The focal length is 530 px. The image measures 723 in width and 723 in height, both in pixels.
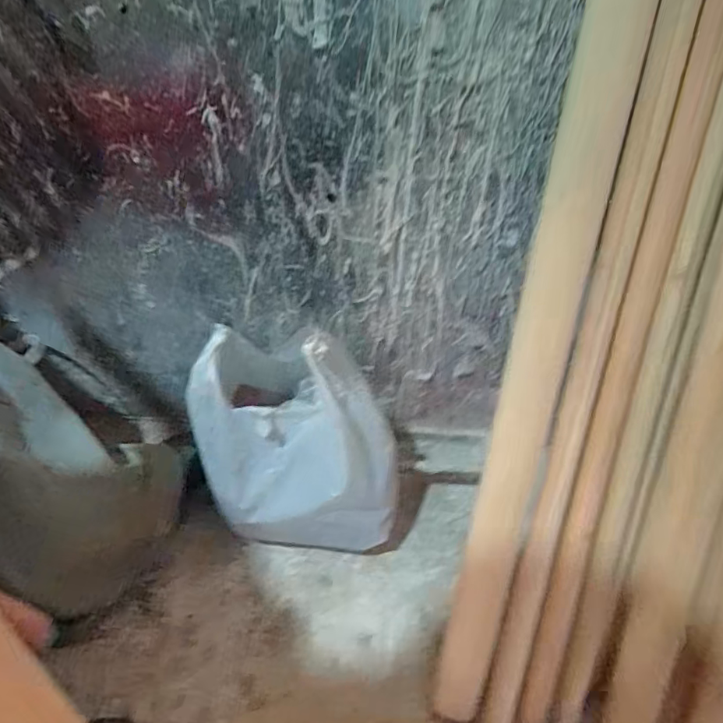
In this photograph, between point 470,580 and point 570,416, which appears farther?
point 470,580

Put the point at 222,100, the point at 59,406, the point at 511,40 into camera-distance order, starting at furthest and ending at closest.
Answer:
the point at 59,406, the point at 222,100, the point at 511,40

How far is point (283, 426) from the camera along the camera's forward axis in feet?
1.589

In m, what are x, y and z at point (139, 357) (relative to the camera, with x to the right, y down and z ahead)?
(-0.256, -0.005, 0.607)

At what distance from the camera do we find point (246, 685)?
18.21 inches

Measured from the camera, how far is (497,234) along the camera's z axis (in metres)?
0.478

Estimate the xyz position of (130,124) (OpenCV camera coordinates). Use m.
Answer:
(-0.192, -0.197, 0.438)

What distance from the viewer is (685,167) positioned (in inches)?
13.41

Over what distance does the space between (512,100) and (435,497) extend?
415mm

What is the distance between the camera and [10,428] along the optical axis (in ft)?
1.559

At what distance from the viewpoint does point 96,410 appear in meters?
0.658

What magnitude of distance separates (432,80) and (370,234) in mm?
135

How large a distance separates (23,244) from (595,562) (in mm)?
593

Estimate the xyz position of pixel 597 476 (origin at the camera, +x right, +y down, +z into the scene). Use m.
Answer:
(0.176, 0.086, 0.392)

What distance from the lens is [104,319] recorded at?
1.879ft

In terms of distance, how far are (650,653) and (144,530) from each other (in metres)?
0.434

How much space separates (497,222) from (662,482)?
25.0 centimetres

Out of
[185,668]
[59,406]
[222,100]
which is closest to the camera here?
[222,100]

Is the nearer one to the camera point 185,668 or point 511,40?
point 511,40

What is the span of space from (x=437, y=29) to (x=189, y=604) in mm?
546

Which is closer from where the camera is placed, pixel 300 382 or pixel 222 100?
pixel 222 100

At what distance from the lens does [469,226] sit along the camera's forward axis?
47.3cm

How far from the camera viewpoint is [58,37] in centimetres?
39.9
